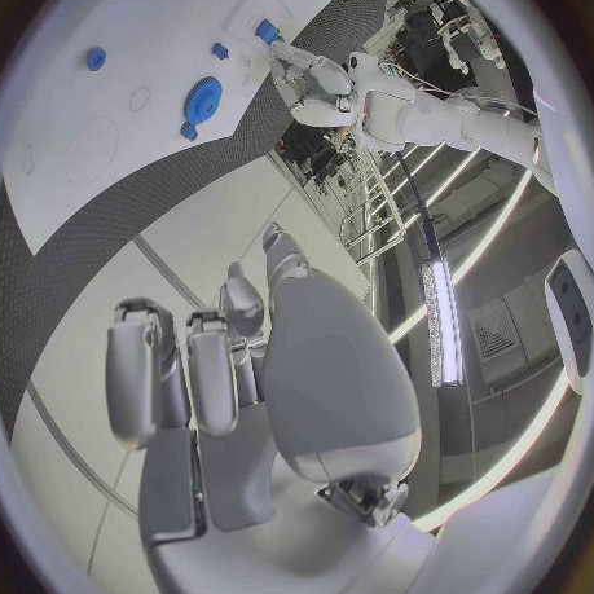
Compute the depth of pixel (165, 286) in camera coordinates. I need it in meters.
0.710 m
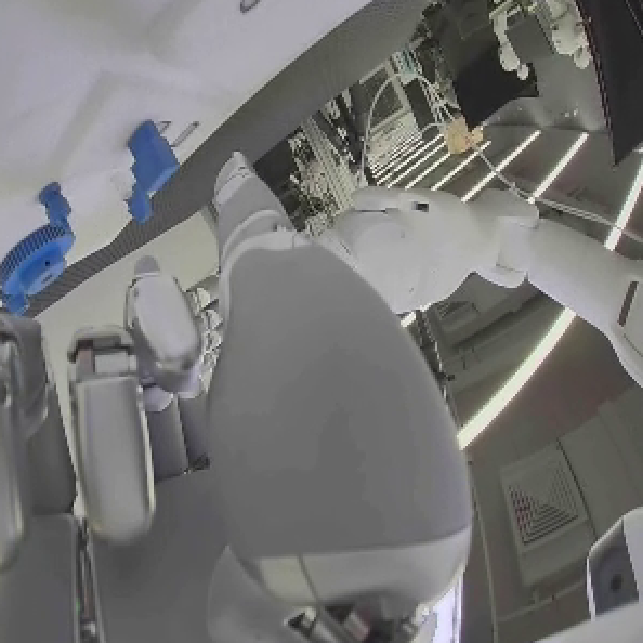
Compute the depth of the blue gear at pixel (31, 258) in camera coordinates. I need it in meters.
0.115 m
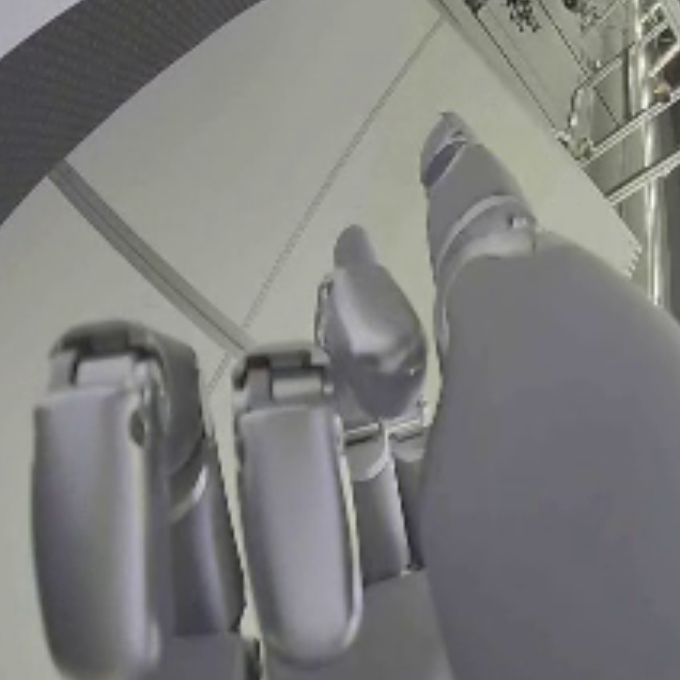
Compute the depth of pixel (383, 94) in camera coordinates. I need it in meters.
1.150 m
